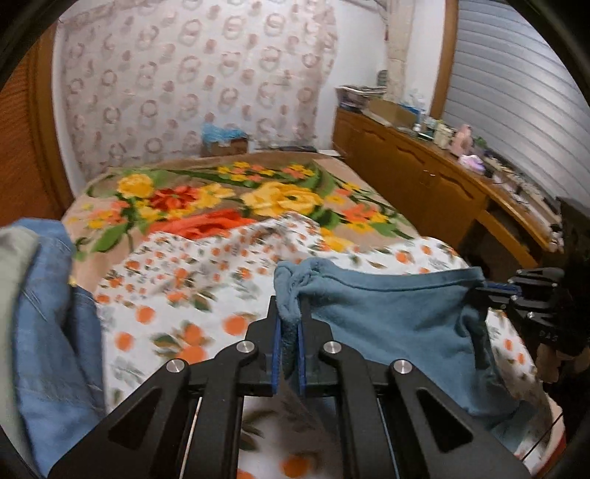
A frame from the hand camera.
Query: Compute the depth of the blue pants at 391,317 in camera coordinates. I need it in centimetres.
Result: The blue pants at 391,317 sits about 13.2 cm away.
Query: distance from the floral blanket at 228,191 to the blue pants at 391,317, in centimetres?
Result: It comes to 83.3 cm.
Query: Which object lies further away from the lens, the spot at pixel 354,415 or the floral blanket at 228,191?
Result: I think the floral blanket at 228,191.
Query: quick check: the spot at pixel 301,186 or the spot at pixel 374,113 closer to cam?
Result: Looks like the spot at pixel 301,186.
Query: Does the spot at pixel 237,137 appear deeper in the image than the spot at pixel 477,238?
Result: yes
Query: Work out how far the spot at pixel 246,268 is from the camera's viewpoint. I need it in centimetres.
Result: Somewhere near 50.2 cm.
Query: What depth does the camera see the spot at pixel 380,431 at, in centimetres?
Result: 3.8 cm from the camera.
